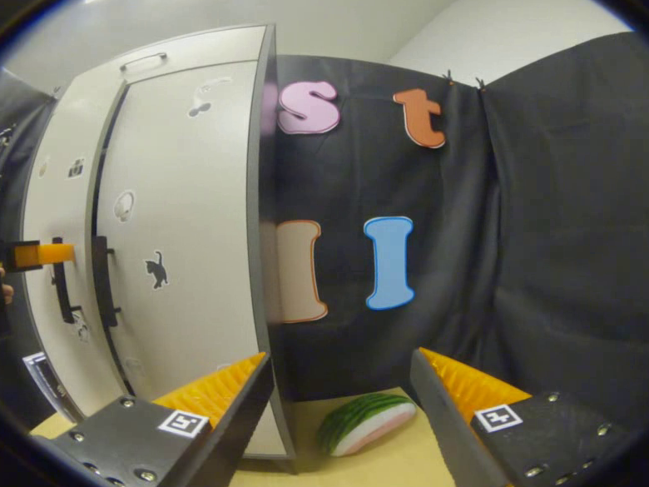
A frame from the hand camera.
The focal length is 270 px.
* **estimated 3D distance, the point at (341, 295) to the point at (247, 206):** 45.2 centimetres
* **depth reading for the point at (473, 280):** 74.6 centimetres
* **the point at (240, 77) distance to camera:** 33.4 centimetres
